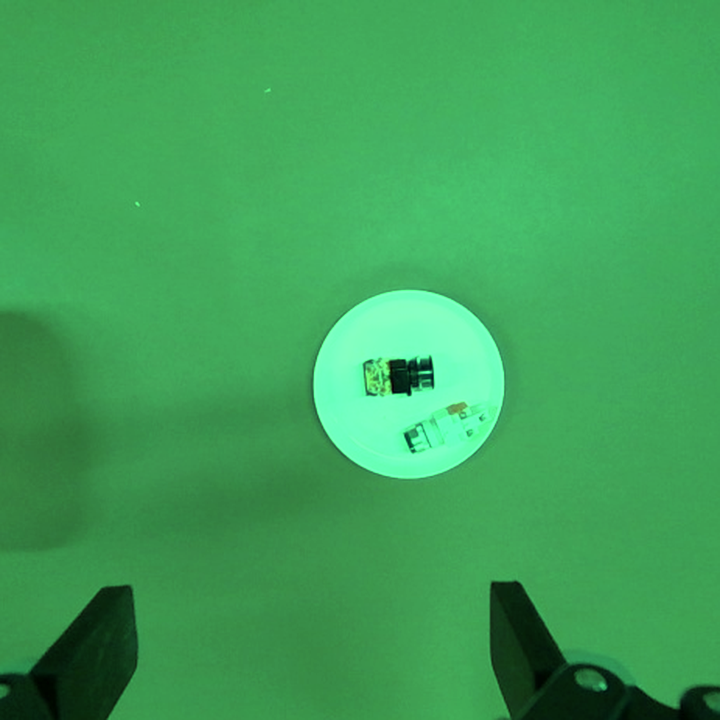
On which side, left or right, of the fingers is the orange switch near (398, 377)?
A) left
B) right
B
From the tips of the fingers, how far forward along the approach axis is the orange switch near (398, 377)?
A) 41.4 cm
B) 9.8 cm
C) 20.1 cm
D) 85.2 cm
A
